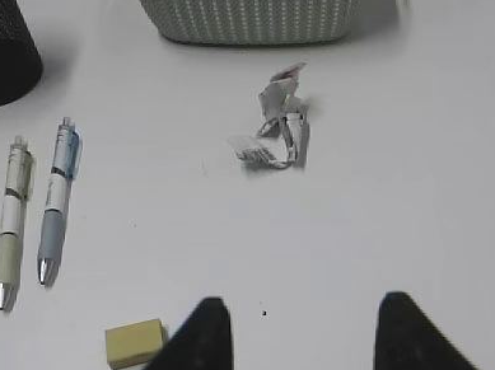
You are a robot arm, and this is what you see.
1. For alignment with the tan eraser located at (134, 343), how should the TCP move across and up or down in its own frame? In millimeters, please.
Left: 95 millimetres, down: 139 millimetres.
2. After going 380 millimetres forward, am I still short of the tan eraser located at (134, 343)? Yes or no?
No.
